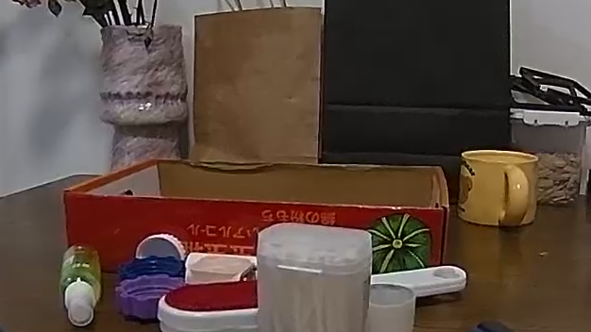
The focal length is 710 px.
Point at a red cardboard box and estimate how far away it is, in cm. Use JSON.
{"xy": [213, 206], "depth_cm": 57.3}
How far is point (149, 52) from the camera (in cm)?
100.9
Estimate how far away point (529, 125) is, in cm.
87.0
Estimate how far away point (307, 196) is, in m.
0.78
